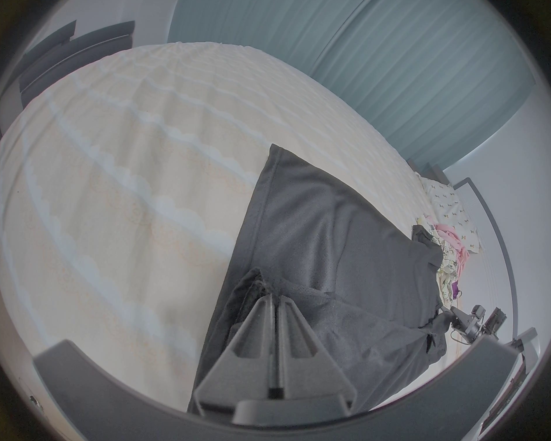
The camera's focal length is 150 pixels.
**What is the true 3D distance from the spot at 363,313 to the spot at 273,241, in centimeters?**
13.0 centimeters

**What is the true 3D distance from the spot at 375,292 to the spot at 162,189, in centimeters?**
25.9 centimeters

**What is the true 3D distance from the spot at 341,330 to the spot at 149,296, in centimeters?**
15.9 centimeters

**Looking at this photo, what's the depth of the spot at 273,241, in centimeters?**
Approximately 13.1 centimeters.

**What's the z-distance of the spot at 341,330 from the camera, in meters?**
Depth: 0.115 meters.

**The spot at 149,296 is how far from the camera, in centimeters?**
About 7.5 centimeters from the camera.

